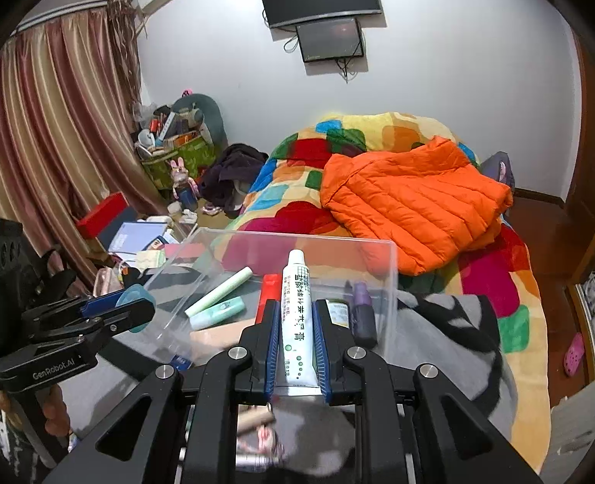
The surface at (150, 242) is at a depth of 78.9 centimetres.
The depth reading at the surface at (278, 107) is 154.5 centimetres.
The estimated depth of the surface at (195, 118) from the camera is 154.3 centimetres.
